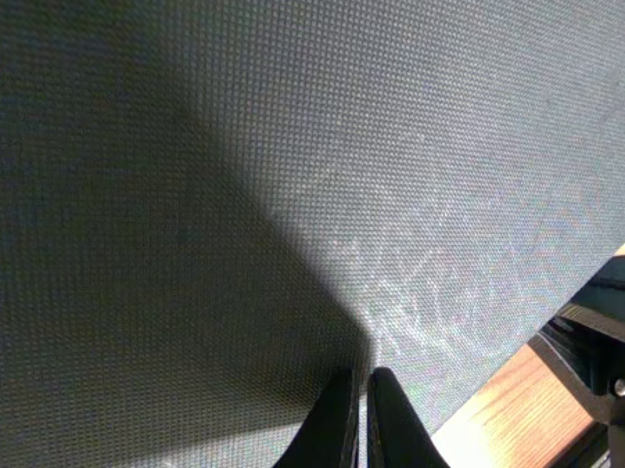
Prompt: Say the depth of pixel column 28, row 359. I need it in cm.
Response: 7.1

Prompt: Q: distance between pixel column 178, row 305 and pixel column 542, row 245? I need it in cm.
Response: 8.7

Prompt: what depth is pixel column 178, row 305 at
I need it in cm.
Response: 7.7

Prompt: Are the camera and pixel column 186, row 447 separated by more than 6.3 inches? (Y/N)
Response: N.

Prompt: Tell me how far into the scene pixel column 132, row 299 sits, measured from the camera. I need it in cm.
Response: 7.5

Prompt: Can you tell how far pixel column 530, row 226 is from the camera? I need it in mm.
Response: 105

